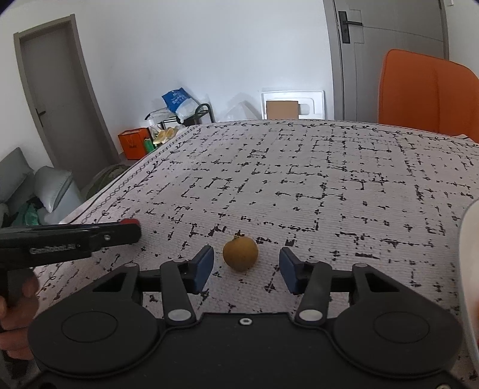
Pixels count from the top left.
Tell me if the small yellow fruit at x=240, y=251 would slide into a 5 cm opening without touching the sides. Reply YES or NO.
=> YES
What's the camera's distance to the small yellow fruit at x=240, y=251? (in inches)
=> 6.3 in
